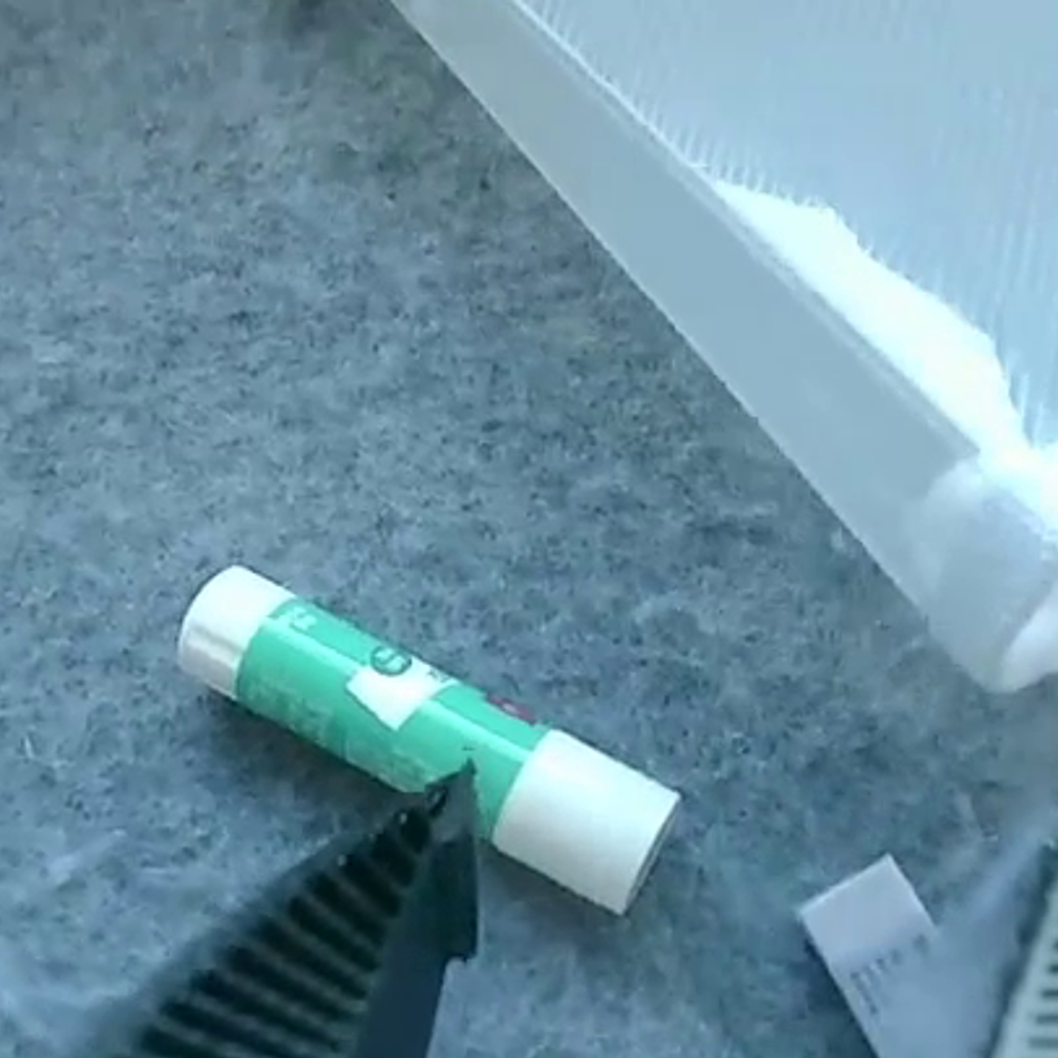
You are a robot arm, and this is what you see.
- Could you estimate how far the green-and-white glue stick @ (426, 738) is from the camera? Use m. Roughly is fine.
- Around 0.18 metres
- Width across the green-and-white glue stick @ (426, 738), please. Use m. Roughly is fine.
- Around 0.02 metres
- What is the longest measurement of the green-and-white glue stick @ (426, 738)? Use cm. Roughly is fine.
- Around 8 centimetres
